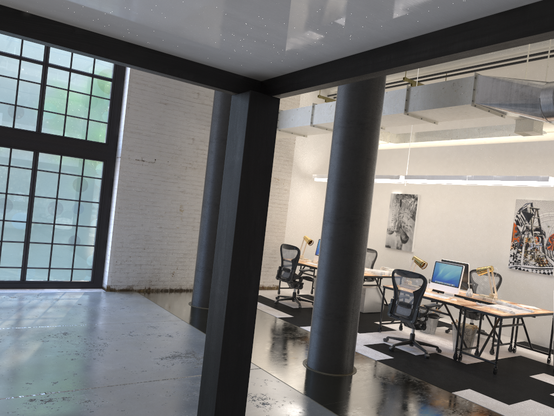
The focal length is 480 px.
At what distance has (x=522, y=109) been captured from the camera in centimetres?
462

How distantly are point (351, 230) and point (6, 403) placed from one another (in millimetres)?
3480

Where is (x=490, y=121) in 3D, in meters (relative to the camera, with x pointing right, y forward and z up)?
(3.89, 8.72, 1.71)

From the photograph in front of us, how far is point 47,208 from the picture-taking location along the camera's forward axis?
784cm

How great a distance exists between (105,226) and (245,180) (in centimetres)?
689

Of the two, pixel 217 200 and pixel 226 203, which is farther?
pixel 217 200

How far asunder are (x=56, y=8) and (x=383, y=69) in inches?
43.6

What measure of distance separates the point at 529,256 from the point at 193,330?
5.55 metres

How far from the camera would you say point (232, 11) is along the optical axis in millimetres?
1458

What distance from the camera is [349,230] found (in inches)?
203

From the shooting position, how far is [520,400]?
5.01m

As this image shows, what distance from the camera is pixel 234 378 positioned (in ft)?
6.90

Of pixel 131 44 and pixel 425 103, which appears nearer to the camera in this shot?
pixel 131 44

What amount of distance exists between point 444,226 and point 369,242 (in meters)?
1.99

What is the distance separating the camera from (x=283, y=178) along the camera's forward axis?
10110 mm

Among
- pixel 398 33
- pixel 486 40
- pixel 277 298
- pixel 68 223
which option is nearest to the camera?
pixel 486 40

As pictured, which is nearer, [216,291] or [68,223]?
[216,291]

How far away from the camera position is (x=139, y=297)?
8013 mm

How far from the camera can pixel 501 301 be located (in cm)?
669

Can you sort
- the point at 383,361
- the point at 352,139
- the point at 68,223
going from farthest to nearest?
the point at 68,223 → the point at 383,361 → the point at 352,139

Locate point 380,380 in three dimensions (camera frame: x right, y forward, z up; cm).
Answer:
(111, 516, -177)

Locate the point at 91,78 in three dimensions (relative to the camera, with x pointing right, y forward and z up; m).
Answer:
(-3.13, 8.08, 2.30)

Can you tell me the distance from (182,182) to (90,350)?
13.9 feet
